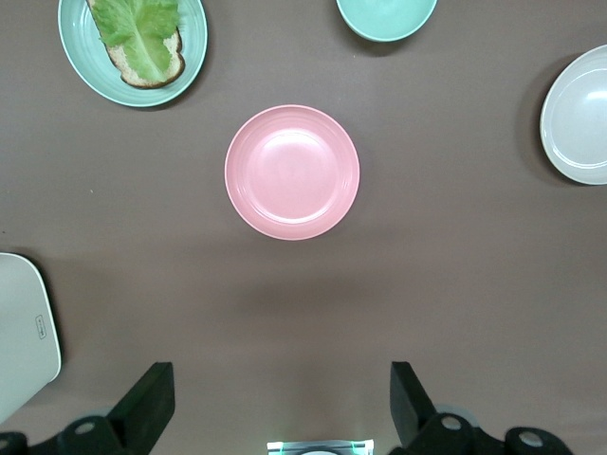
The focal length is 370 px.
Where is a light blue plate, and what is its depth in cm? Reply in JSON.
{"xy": [382, 21], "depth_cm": 50.3}
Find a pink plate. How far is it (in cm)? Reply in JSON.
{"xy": [291, 160], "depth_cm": 55.4}
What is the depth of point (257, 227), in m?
0.555
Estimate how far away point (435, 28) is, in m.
0.520
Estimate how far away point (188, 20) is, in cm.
51.0
